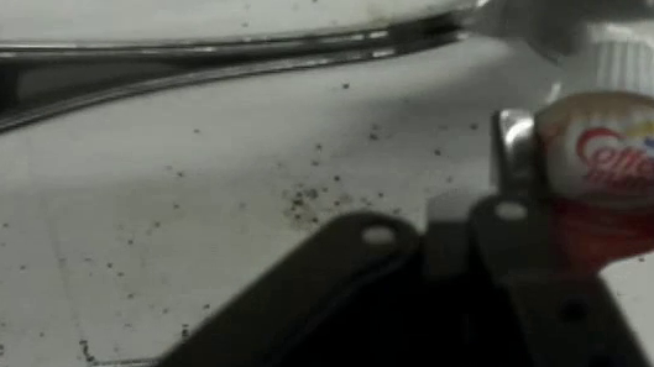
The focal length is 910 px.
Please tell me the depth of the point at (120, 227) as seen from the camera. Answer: 224 millimeters.
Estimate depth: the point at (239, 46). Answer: 192 millimeters.
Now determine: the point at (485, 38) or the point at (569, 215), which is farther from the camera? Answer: The point at (485, 38).
